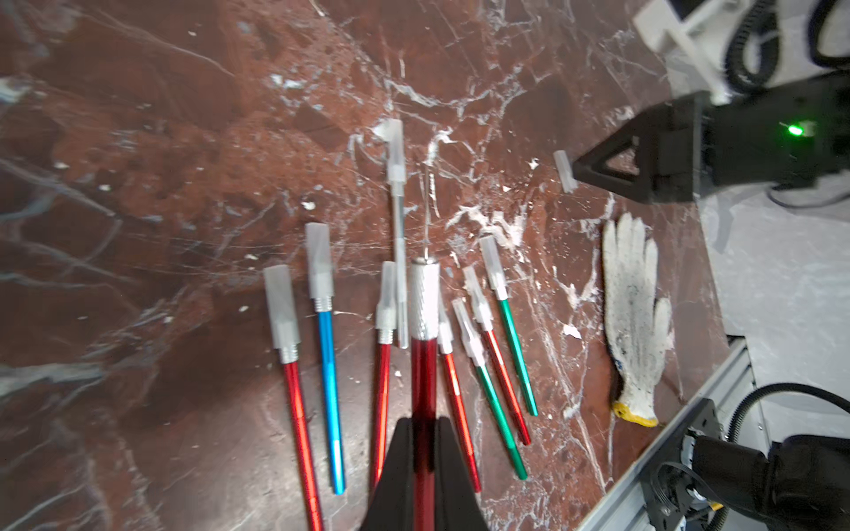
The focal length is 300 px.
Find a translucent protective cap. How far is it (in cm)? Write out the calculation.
Location: (488, 242)
Edge pixels: (486, 236), (502, 299)
Span in pixels = √((502 − 486)² + (299 − 236)²) = 65 px
Actual span ≈ 4.9 cm
Depth = focal length × actual span ÷ span in pixels = 300 × 4.9 ÷ 65 = 22.6 cm
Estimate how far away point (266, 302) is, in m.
0.16
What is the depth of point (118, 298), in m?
0.13
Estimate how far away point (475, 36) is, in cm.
27.1
